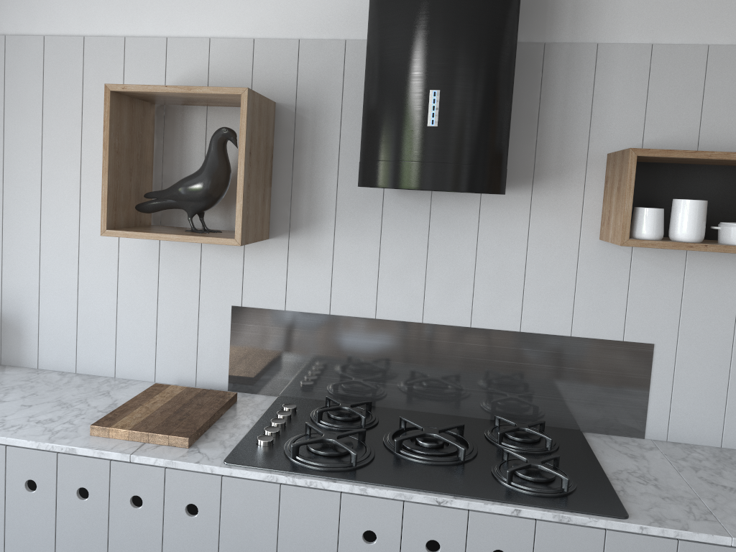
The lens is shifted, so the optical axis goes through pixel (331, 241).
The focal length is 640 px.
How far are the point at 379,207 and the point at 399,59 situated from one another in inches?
21.9

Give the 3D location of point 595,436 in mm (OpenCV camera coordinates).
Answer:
(815, 599, 1955)

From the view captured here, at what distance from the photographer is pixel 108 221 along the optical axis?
1.92 m

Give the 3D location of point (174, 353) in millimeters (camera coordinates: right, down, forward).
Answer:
(-548, 389, 2219)

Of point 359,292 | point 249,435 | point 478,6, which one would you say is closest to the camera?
point 478,6

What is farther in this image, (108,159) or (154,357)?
(154,357)

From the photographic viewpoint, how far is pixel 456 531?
151 cm

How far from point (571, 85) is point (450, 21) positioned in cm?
56

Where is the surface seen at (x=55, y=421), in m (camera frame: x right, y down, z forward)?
(-0.80, 0.52, 1.84)

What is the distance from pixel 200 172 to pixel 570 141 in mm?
1132

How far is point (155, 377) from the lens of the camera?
224cm

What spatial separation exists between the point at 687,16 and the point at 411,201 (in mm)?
963

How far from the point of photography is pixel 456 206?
2.01 m

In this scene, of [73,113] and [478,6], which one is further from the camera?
[73,113]

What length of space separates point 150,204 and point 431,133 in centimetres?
94

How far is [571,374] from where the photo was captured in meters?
1.98

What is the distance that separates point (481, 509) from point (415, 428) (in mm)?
437

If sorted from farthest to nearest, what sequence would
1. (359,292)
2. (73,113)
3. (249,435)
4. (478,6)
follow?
(73,113) > (359,292) > (249,435) > (478,6)

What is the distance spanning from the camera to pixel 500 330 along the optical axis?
2011 mm

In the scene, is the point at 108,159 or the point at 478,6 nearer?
the point at 478,6

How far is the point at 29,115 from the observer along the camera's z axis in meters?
2.25

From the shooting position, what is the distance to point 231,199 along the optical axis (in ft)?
7.02

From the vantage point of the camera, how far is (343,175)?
2.07 metres
